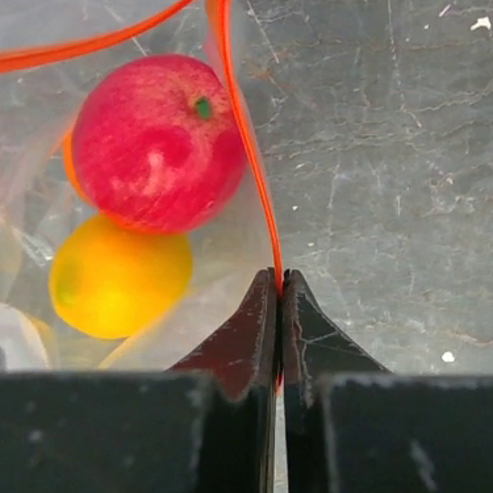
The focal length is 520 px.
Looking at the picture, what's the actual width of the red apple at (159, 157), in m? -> 0.069 metres.
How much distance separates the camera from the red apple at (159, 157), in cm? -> 20.6 centimetres.
